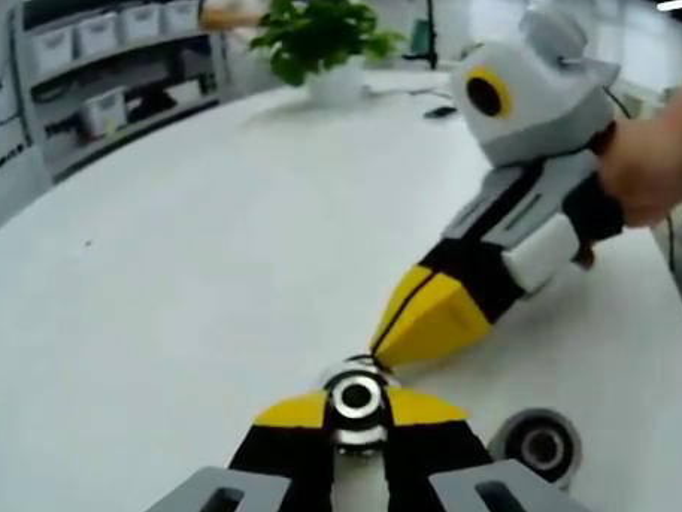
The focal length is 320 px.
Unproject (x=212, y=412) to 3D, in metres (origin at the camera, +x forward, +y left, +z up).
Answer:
(0.138, 0.065, -0.079)

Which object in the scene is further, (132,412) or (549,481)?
(132,412)

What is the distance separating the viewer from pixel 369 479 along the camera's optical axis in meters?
0.108

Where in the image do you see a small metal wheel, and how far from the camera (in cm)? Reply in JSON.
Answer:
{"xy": [357, 396], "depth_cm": 12.2}

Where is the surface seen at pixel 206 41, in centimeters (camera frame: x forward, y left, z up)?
(221.9, 124.5, 194.1)

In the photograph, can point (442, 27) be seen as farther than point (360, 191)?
Yes

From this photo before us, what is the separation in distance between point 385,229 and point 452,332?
0.479 ft

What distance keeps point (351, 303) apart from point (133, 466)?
0.525 feet

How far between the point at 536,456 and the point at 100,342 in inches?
10.38

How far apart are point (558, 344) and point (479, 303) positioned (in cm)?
8.2

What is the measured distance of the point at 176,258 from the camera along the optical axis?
0.824 ft

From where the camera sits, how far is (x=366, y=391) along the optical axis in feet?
0.402

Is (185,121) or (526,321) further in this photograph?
(185,121)

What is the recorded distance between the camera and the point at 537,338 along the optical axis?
15.2 cm

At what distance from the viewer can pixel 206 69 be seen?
2.364 m

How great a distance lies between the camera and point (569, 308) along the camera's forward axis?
16.4 cm

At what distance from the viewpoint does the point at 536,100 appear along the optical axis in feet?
0.360

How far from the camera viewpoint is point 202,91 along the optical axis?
221.1 cm
